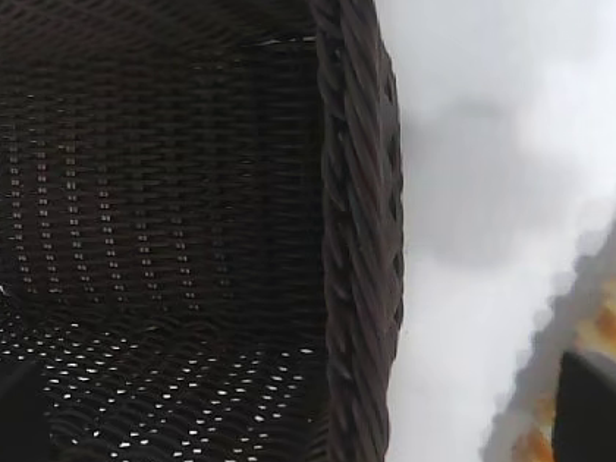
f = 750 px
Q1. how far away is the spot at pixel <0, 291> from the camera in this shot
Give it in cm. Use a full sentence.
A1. Seen from the camera, the spot at pixel <0, 291> lies at a depth of 40.3 cm.

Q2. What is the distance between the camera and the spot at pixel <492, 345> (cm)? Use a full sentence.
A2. Measured from the camera, the spot at pixel <492, 345> is 31.2 cm away.

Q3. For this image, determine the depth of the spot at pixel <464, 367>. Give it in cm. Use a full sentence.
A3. In this image, the depth of the spot at pixel <464, 367> is roughly 31.8 cm.

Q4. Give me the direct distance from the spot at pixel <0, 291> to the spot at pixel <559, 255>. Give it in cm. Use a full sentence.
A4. Going straight from the spot at pixel <0, 291> to the spot at pixel <559, 255> covers 28.5 cm.

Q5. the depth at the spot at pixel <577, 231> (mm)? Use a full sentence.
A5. From the viewpoint of this photo, the spot at pixel <577, 231> is 295 mm away.

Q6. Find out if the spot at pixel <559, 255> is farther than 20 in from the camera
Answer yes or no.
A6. No.

